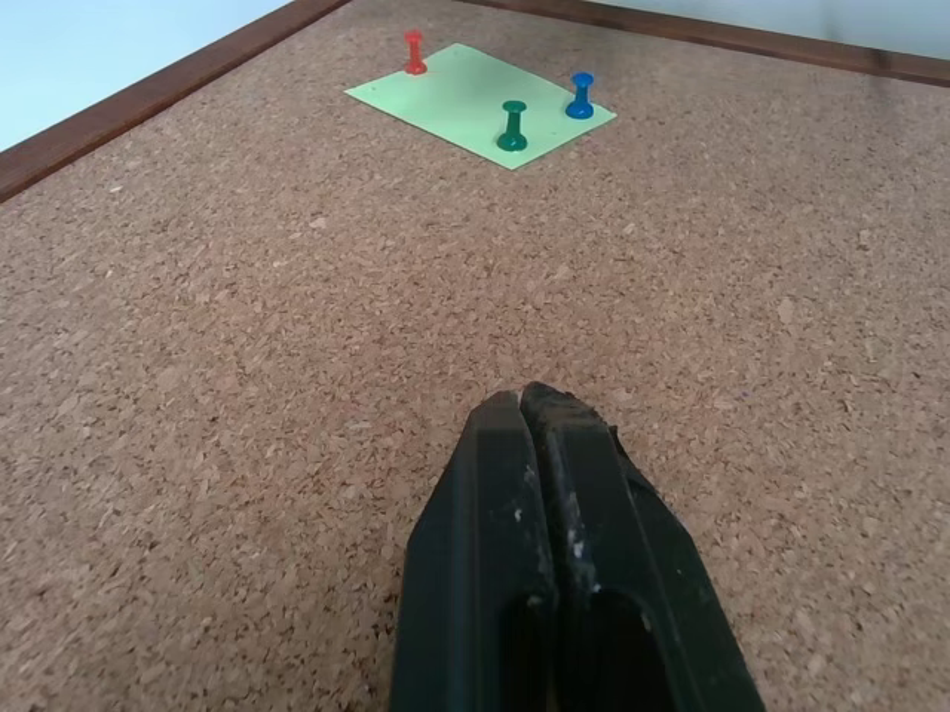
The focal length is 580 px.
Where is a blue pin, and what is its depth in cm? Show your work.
Position in the image: (579, 97)
Edges: (579, 73), (579, 119)
Apparent size = 119 - 73 = 46 px
Actual size: about 1.4 cm
Distance = focal length * actual size / apparent size = 580 * 1.4 / 46 = 17.7 cm
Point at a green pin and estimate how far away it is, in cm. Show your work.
Position in the image: (512, 125)
Edges: (512, 101), (512, 152)
Apparent size = 152 - 101 = 51 px
Actual size: about 1.4 cm
Distance = focal length * actual size / apparent size = 580 * 1.4 / 51 = 15.9 cm
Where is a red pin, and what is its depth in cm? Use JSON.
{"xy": [413, 51], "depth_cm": 19.9}
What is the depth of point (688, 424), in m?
0.107
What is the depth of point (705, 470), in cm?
10.1
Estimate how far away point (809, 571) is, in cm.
9.0
